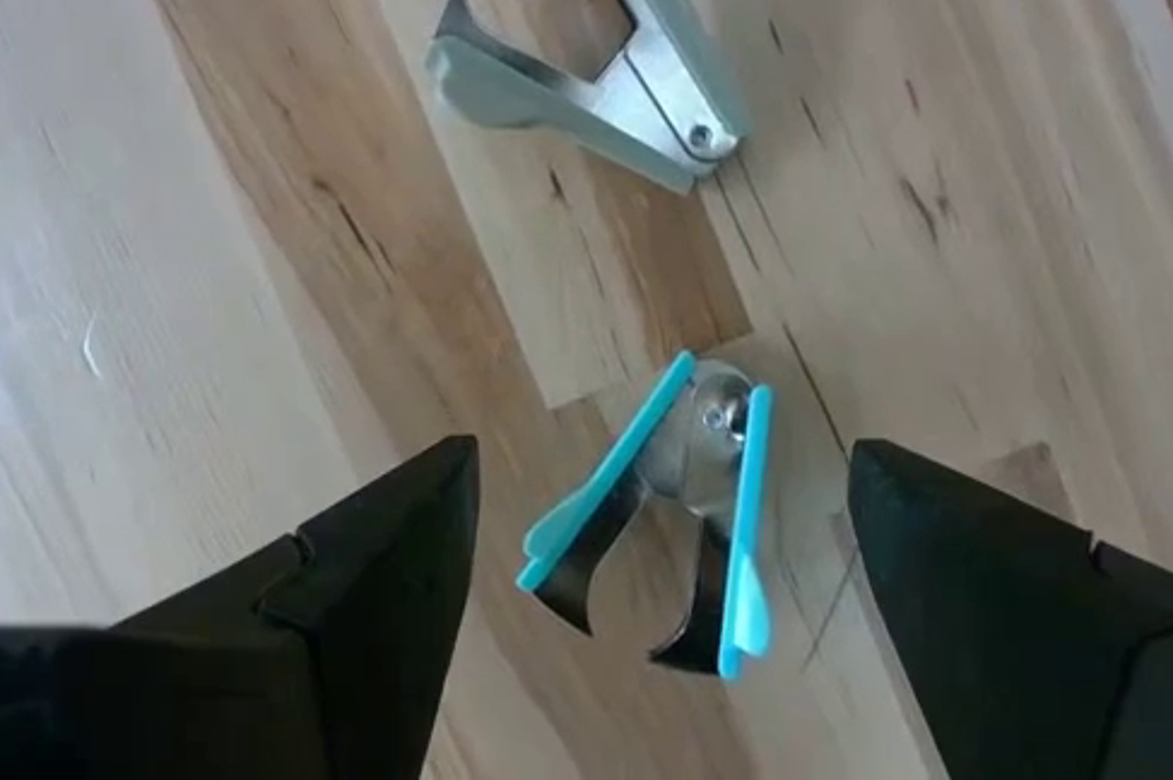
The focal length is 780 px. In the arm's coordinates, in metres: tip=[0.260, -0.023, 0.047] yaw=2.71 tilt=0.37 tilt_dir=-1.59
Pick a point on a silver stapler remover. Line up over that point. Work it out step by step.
Silver stapler remover: at (653, 97)
Where the gripper would land: (685, 456)
Gap right in the picture ~ -0.005 m
Gap up in the picture ~ 0.064 m
Picture right, in the arm's axes = (cos(yaw), sin(yaw)) = (cos(2.71), sin(2.71)) = (-0.908, 0.418)
Picture up, in the arm's axes = (-sin(yaw), cos(yaw)) = (-0.418, -0.908)
Move = gap right * picture right + gap up * picture up = -0.005 * (-0.908, 0.418) + 0.064 * (-0.418, -0.908) = (-0.022, -0.060) m
New position = tip + move = (0.260, -0.023) + (-0.022, -0.060) = (0.238, -0.083) m
Length of the move = sqrt((-0.022)**2 + (-0.060)**2) = 0.064 m
Lined up before the move (within 0.02 m)? 0.064 >= 0.02, so no
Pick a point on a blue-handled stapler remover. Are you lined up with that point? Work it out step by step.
Blue-handled stapler remover: at (714, 448)
Where the gripper would land: (685, 456)
Gap right in the picture ~ 0.005 m
Gap up in the picture ~ 0.003 m
Picture right, in the arm's axes = (cos(yaw), sin(yaw)) = (cos(2.71), sin(2.71)) = (-0.908, 0.418)
Picture up, in the arm's axes = (-sin(yaw), cos(yaw)) = (-0.418, -0.908)
Move = gap right * picture right + gap up * picture up = 0.005 * (-0.908, 0.418) + 0.003 * (-0.418, -0.908) = (-0.006, -0.001) m
New position = tip + move = (0.260, -0.023) + (-0.006, -0.001) = (0.254, -0.024) m
Length of the move = sqrt((-0.006)**2 + (-0.001)**2) = 0.006 m
Lined up (within 0.02 m)? 0.006 < 0.02, so yes
